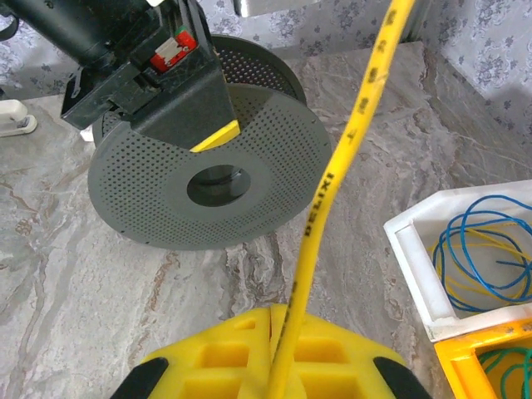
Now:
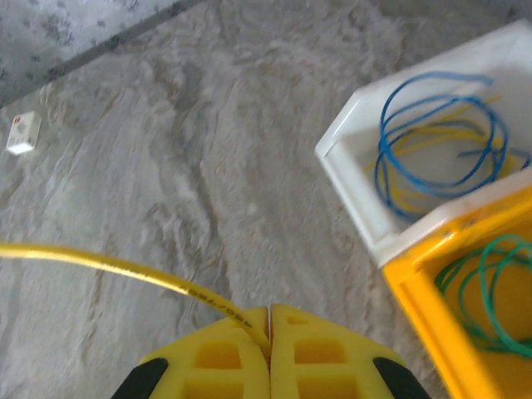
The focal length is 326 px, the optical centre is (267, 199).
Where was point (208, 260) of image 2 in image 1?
[269, 295]
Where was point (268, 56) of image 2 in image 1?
[342, 127]
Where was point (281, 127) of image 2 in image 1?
[348, 193]
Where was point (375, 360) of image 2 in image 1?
on the gripper
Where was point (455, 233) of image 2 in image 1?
[517, 332]
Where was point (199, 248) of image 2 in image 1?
[261, 282]
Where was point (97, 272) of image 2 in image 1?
[156, 278]
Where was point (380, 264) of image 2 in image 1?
[435, 339]
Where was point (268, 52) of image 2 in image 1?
[342, 123]
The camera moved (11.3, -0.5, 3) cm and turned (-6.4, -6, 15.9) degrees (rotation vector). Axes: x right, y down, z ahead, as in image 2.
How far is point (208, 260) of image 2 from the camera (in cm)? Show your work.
In image 1: (269, 295)
Lens distortion: small
With the camera's turn undone = (269, 295) rotated by (6.4, 6, -15.9) degrees = (323, 249)
Parallax in x = 323 - 208 = 115 px
Pixels from centre = 323 - 267 = 56 px
Depth = (focal length * move right - pixels from centre * move ahead) / parallax = (326 * 11.3 - 56 * 3) / 115 = (3683.8 - 168) / 115 = 3515.8 / 115 = 30.6 cm
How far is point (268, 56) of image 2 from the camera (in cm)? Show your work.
In image 1: (342, 127)
Lens distortion: small
With the camera's turn undone = (342, 127) rotated by (6.4, 6, -15.9) degrees = (352, 61)
Parallax in x = 352 - 268 = 84 px
Pixels from centre = 352 - 267 = 85 px
Depth = (focal length * move right - pixels from centre * move ahead) / parallax = (326 * 11.3 - 85 * 3) / 84 = (3683.8 - 255) / 84 = 3428.8 / 84 = 40.8 cm
